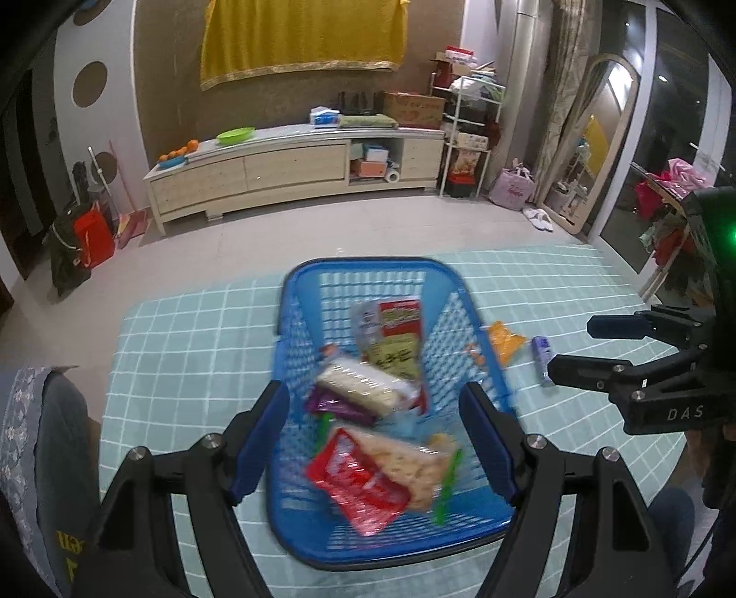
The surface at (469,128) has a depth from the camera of 135.4 centimetres.
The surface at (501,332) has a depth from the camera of 38.9 centimetres.
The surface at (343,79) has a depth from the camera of 125.5 centimetres.
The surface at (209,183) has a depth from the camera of 115.9 centimetres.
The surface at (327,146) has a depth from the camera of 126.0 centimetres.
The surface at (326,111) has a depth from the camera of 119.0 centimetres.
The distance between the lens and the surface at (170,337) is 34.1 centimetres.
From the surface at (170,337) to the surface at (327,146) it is 127.1 centimetres.
